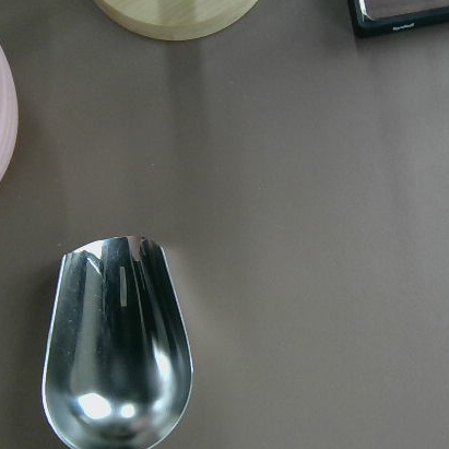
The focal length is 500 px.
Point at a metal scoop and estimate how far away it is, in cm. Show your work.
Location: (118, 365)
Endpoints: (45, 367), (190, 387)
Apparent span = sqrt((190 - 45)**2 + (387 - 367)**2) = 146 px
True span ~ 9.6 cm
Distance = focal length * true span / apparent span = 500 * 9.6 / 146 = 32.9 cm
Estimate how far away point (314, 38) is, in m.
0.374
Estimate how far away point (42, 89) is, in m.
0.371
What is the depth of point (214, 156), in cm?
37.1
